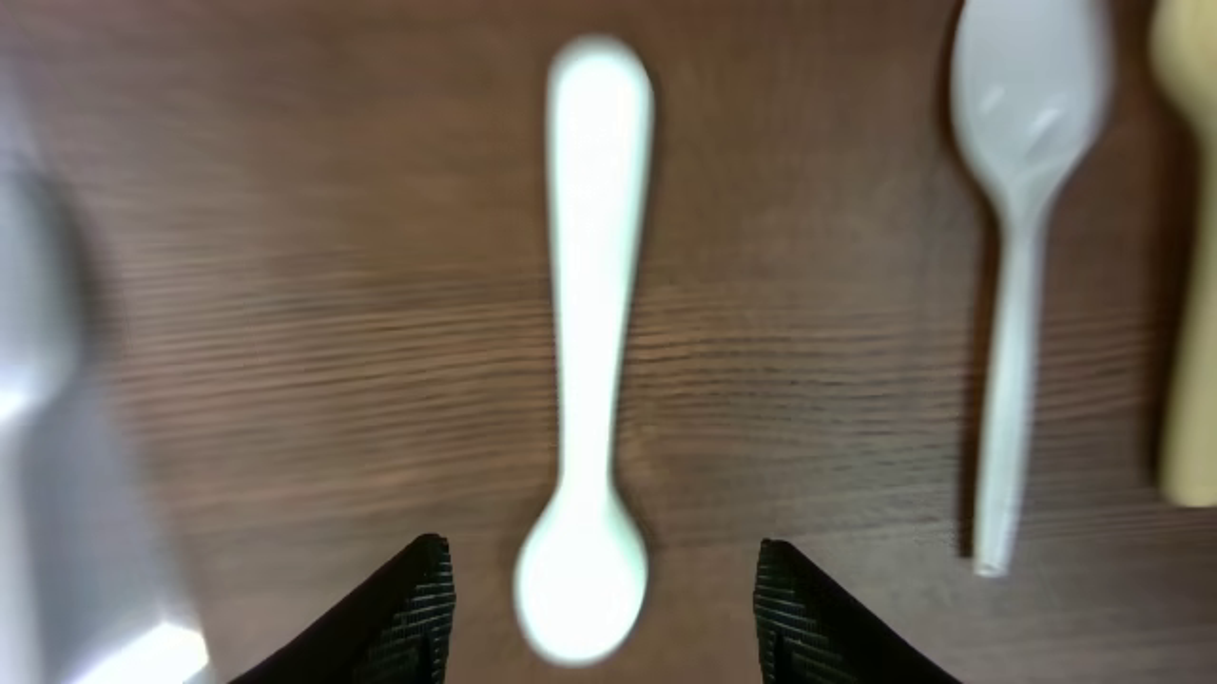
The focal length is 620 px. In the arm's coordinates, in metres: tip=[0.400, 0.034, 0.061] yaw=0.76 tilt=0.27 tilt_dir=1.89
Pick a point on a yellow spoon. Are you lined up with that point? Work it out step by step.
Yellow spoon: pixel (1172, 63)
Spot straight below the gripper: (573, 426)
Offset right in the image: about 0.148 m
Offset up in the image: about 0.091 m
Image right, in the arm's axes = (cos(yaw), sin(yaw)) = (cos(0.76), sin(0.76)) = (0.725, 0.689)
Image up, in the arm's axes = (-sin(yaw), cos(yaw)) = (-0.689, 0.725)
Move = offset right * image right + offset up * image up = 0.148 * (0.725, 0.689) + 0.091 * (-0.689, 0.725) = (0.045, 0.168) m
New position = tip + move = (0.400, 0.034) + (0.045, 0.168) = (0.445, 0.202) m
Length of the move = sqrt(0.045^2 + 0.168^2) = 0.174 m
Lined up (within 0.02 m)? 0.174 >= 0.02, so no
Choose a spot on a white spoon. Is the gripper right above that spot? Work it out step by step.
White spoon: pixel (580, 567)
Spot straight below the gripper: (573, 426)
Offset right in the image: about 0.002 m
Offset up in the image: about -0.040 m
Image right, in the arm's axes = (cos(yaw), sin(yaw)) = (cos(0.76), sin(0.76)) = (0.725, 0.689)
Image up, in the arm's axes = (-sin(yaw), cos(yaw)) = (-0.689, 0.725)
Move = offset right * image right + offset up * image up = 0.002 * (0.725, 0.689) + (-0.040) * (-0.689, 0.725) = (0.029, -0.028) m
New position = tip + move = (0.400, 0.034) + (0.029, -0.028) = (0.429, 0.006) m
Length of the move = sqrt(0.029^2 + (-0.028)^2) = 0.040 m
Lined up (within 0.02 m)? 0.040 >= 0.02, so no
